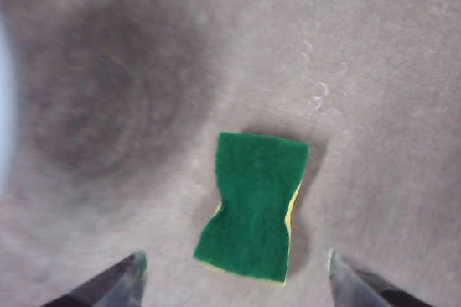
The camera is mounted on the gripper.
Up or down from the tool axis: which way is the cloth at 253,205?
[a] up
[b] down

b

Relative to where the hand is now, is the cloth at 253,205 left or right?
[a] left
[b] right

b

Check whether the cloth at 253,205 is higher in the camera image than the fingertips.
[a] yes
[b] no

a

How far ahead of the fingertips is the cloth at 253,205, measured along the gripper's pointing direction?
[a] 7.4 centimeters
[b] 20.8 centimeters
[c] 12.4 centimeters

c

